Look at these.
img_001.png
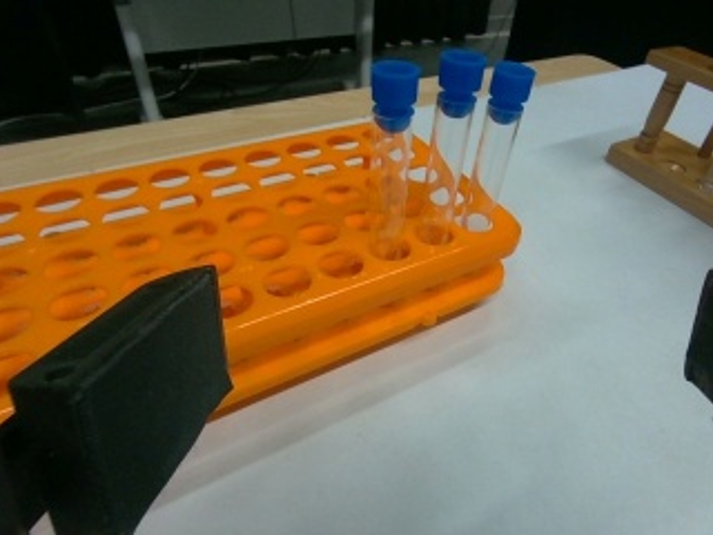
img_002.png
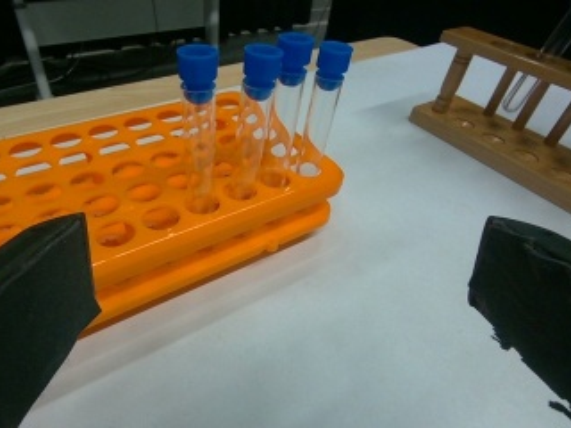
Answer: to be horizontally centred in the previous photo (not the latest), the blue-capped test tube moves left.
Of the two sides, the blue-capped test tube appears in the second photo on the left.
